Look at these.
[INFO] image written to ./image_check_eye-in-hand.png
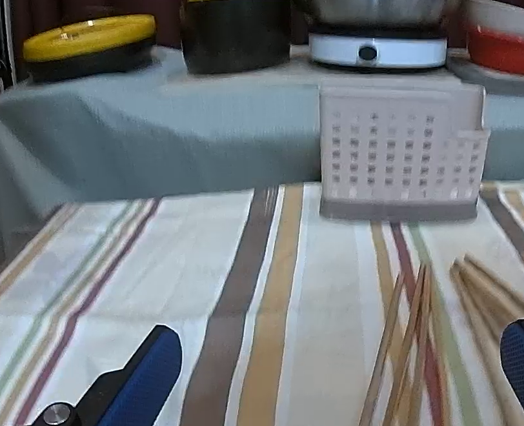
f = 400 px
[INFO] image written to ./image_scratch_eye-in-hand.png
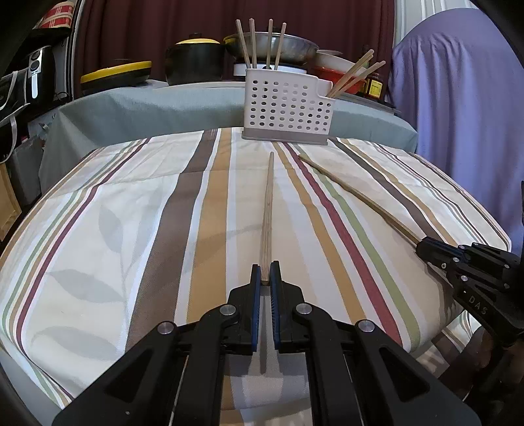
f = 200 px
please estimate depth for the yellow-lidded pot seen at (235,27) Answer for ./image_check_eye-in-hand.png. 633 mm
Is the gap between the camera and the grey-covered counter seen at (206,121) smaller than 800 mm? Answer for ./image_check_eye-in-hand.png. yes
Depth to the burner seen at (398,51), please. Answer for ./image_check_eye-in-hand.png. 556 mm
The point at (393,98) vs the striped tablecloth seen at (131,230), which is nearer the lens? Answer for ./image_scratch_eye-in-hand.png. the striped tablecloth seen at (131,230)
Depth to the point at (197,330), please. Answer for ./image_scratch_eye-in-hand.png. 65 mm
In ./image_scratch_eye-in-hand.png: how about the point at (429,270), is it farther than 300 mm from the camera no
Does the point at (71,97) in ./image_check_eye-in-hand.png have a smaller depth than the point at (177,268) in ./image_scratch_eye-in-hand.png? no
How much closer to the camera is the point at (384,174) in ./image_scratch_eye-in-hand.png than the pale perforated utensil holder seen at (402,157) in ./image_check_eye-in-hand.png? 77 mm
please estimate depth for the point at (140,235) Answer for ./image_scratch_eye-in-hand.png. 153 mm
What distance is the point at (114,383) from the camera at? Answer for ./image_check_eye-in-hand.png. 87 mm
